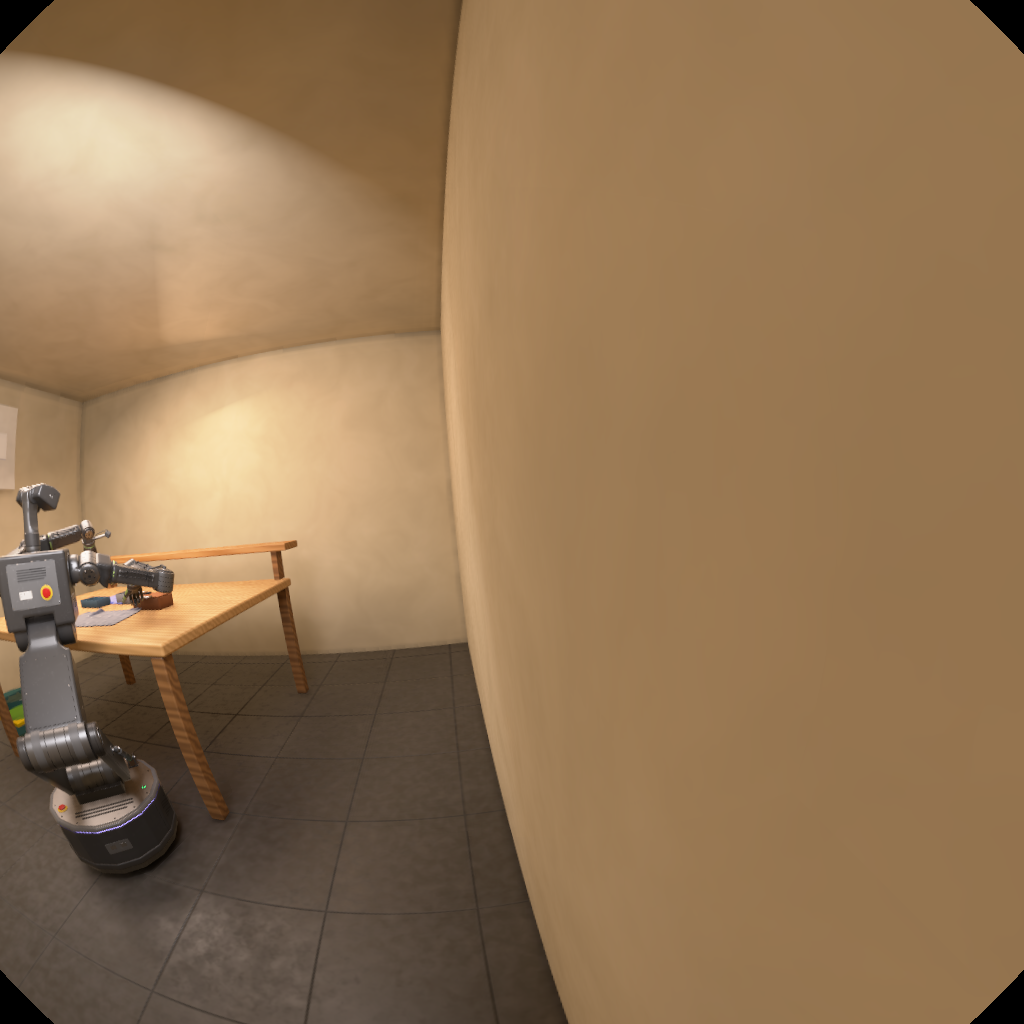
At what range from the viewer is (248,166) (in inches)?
38.98

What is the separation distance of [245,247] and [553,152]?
2228mm

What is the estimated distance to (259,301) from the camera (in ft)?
6.84

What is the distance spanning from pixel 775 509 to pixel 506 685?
726 mm

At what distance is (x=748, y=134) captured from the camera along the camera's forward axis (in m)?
0.06

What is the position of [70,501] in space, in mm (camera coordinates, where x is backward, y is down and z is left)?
(-2371, -102, 4296)

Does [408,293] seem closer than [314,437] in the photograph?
Yes

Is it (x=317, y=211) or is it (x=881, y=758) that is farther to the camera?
(x=317, y=211)

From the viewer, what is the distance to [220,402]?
282.2cm

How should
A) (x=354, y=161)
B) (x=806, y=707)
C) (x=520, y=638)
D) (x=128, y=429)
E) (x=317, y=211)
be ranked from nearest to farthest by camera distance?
(x=806, y=707)
(x=520, y=638)
(x=354, y=161)
(x=317, y=211)
(x=128, y=429)

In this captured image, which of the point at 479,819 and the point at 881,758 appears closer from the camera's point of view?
the point at 881,758

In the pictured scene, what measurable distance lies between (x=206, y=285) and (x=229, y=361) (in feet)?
4.22

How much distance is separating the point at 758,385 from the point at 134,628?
6.358ft

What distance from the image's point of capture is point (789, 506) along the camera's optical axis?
84 mm

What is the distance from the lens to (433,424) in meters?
3.14

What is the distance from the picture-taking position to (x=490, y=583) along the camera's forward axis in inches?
32.54

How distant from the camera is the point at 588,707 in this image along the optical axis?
252mm

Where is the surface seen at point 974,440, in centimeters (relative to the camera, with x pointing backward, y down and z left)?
(-3.5, -1.1, -7.4)

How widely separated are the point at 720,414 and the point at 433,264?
8.285 feet

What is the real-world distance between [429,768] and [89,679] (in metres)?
3.15

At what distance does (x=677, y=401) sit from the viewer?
0.421 feet

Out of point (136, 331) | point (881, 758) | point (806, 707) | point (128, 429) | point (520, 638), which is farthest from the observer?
point (128, 429)

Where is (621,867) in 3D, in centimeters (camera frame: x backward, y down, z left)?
(-19.1, 22.9, -7.1)
